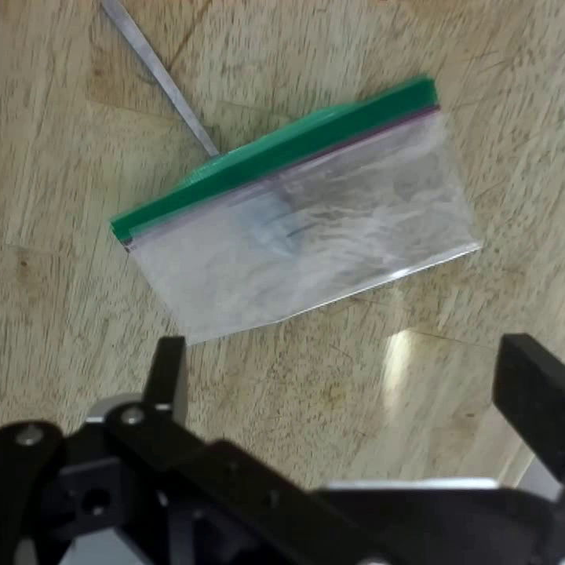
Based on the photo, the length of the bag is estimated at 16.6 centimetres.
To grasp the bag, the gripper must open about 9.5 centimetres.
Of the bare handle and the table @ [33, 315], the one nearer the lens is the bare handle.
